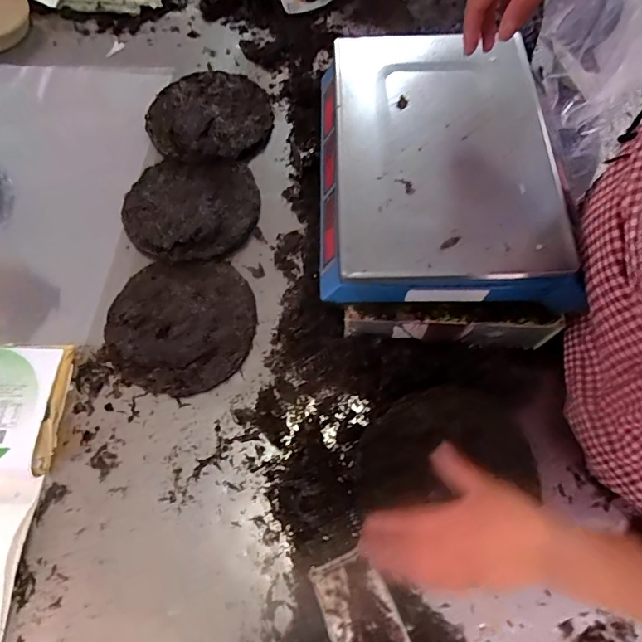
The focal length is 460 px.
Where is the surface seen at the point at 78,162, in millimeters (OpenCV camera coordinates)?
(-408, -267, 781)

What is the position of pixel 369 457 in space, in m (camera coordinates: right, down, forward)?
(0.054, 0.152, 0.518)

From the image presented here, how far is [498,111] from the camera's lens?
514mm

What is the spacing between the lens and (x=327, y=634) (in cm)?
48.0

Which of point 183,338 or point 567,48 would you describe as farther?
point 567,48

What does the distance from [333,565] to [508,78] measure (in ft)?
1.89

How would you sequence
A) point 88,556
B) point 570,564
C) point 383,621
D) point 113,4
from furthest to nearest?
point 113,4, point 88,556, point 383,621, point 570,564

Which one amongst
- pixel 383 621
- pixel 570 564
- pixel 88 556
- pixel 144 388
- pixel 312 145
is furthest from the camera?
pixel 312 145

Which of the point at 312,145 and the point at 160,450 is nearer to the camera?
the point at 160,450

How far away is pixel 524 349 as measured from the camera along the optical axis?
0.61m

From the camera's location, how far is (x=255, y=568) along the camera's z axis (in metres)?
0.52

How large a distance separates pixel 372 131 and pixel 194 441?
0.42 m

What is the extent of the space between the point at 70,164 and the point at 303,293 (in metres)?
0.47

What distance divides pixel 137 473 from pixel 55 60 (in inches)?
29.80

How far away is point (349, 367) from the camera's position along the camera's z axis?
0.60 meters

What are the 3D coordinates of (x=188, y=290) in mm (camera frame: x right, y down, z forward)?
(-186, -43, 653)

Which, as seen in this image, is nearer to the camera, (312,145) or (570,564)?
(570,564)

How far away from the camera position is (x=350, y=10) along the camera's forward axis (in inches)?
34.43

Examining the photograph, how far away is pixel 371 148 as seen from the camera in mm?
510

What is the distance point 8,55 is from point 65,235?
1.139 ft

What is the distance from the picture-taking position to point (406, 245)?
464 mm

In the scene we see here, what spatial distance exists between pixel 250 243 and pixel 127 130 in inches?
13.04

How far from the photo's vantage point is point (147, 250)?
67.3 centimetres
